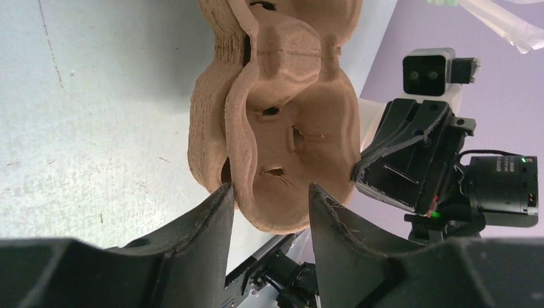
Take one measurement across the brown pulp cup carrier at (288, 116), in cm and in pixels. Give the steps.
Real size ≈ 10.7 cm
Endpoints: (190, 115), (358, 117)
Apparent size = √((358 − 190)² + (117 − 115)²) = 168 px
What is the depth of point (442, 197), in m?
0.240
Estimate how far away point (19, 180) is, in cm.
16.0
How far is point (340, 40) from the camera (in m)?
0.169
